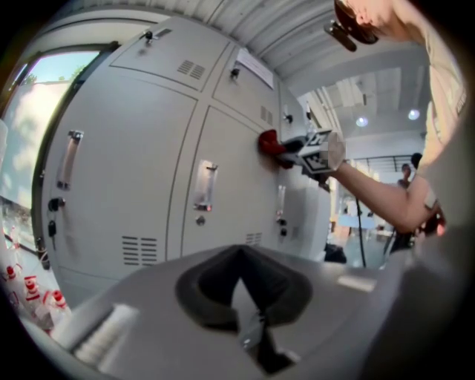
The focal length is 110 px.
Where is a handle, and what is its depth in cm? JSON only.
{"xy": [205, 185], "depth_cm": 23.8}
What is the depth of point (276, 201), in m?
0.389
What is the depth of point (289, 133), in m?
0.464
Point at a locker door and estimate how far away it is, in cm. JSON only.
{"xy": [237, 185], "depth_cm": 29.0}
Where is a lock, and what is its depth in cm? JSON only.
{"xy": [200, 221], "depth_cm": 23.2}
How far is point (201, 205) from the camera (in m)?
0.234
